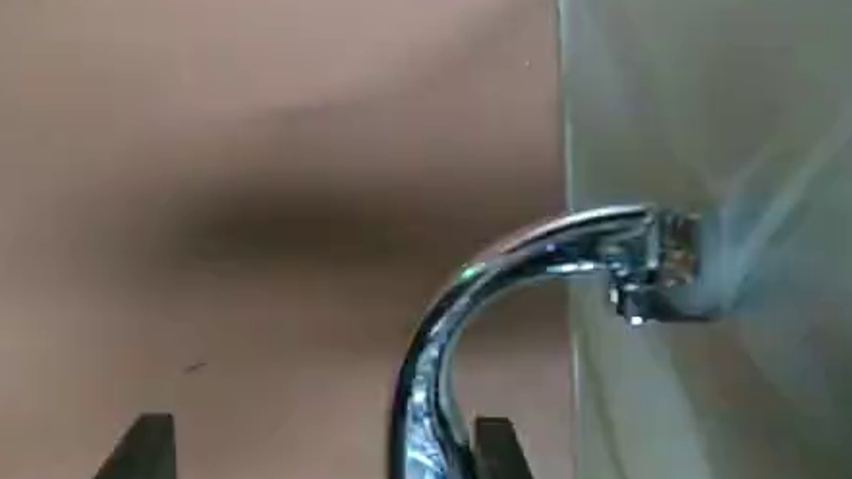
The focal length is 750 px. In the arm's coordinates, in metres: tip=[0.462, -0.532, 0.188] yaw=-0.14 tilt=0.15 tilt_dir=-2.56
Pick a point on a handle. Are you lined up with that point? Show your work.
Handle: pixel (427, 449)
Where the gripper would land: (399, 224)
Offset right in the picture ≈ 0.022 m
Offset up in the picture ≈ 0.013 m (measured parallel to the ground, though from here the point appears below the landing spot)
Picture right, in the arm's axes = (cos(yaw), sin(yaw)) = (cos(-0.14), sin(-0.14)) = (0.990, -0.140)
Picture up, in the arm's axes = (-sin(yaw), cos(yaw)) = (0.140, 0.990)
Move = offset right × picture right + offset up × picture up = 0.022 × (0.990, -0.140) + 0.013 × (0.140, 0.990) = (0.024, 0.010) m
Goal = tip + move = (0.462, -0.532) + (0.024, 0.010) = (0.486, -0.522) m
Length of the move = √(0.024² + 0.010²) = 0.026 m
Lined up (within 0.02 m)? 0.026 ≥ 0.02, so no
